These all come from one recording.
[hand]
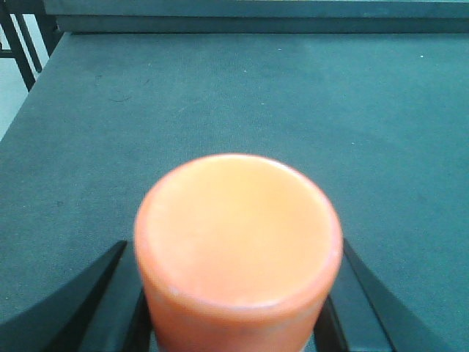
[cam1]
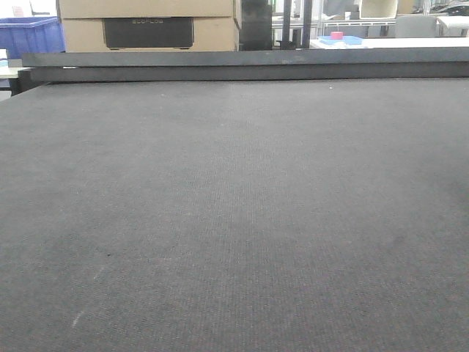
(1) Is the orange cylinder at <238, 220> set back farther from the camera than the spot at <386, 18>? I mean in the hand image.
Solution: No.
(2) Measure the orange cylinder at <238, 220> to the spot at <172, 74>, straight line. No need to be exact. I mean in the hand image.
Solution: Approximately 681 mm.
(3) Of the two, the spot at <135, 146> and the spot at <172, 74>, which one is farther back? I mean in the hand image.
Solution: The spot at <172, 74>.
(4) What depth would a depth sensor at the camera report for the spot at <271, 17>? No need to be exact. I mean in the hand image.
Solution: Approximately 828 mm.
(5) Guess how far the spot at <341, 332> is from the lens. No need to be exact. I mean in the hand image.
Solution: Approximately 74 mm.
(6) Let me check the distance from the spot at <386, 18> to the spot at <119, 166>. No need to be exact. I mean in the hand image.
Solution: Approximately 704 mm.
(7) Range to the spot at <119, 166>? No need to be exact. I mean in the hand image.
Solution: Approximately 535 mm.
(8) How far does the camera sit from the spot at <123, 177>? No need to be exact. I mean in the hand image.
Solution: Approximately 519 mm.
